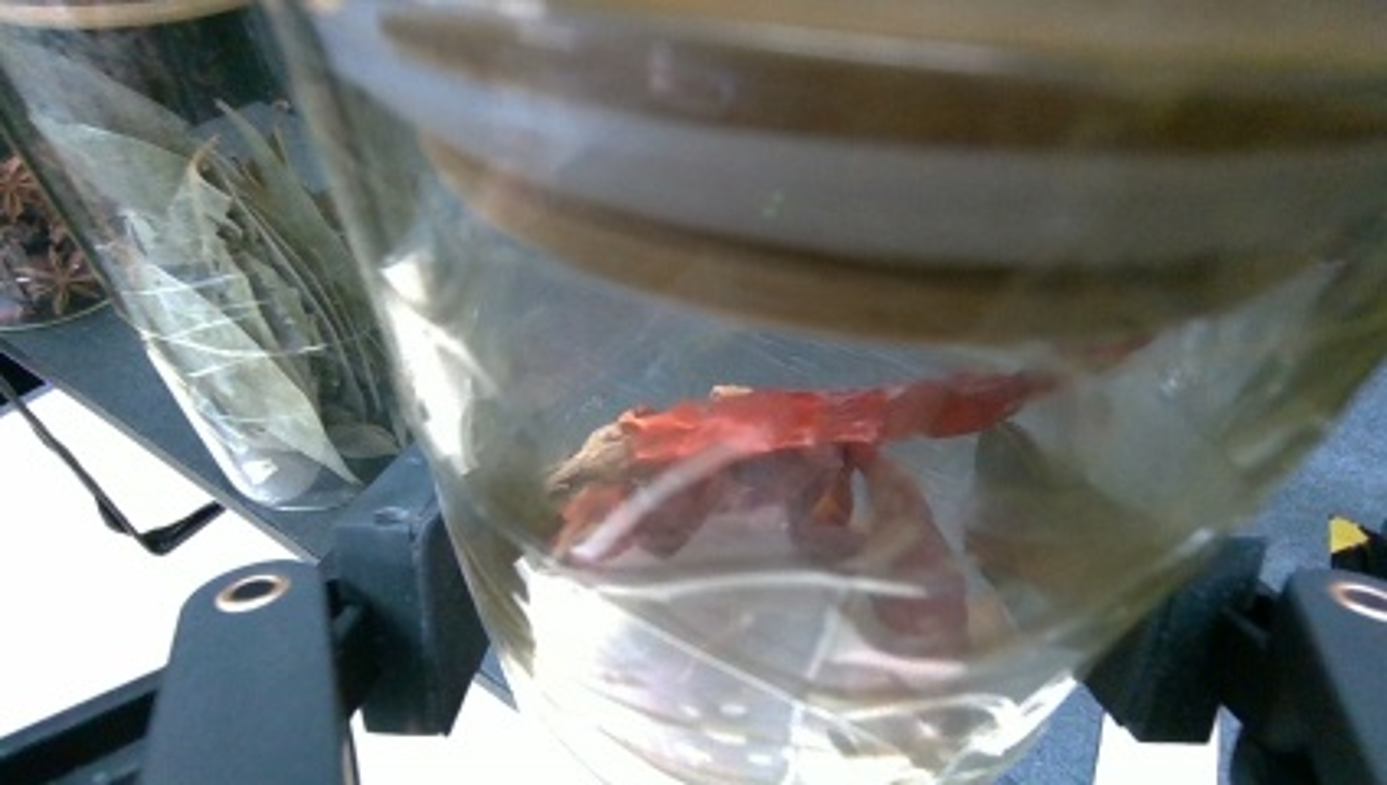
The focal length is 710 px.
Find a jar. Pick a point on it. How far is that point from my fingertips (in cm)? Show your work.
Where the fingertips would meet: at (748, 433), depth ≈ 11.2 cm
Jar: at (152, 122), depth ≈ 15.0 cm
Forward = object depth - fingertip depth = 15.0 - 11.2 = 3.8 cm
Right of the fingertips ≈ -12.4 cm
Down from the fingertips ≈ -6.4 cm
Distance = √(forward² + right² + down²) = √(3.8² + (-12.4)² + (-6.4)²) = 14.5 cm
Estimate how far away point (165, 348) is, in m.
0.178
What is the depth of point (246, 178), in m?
0.163
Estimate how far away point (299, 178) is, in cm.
17.2
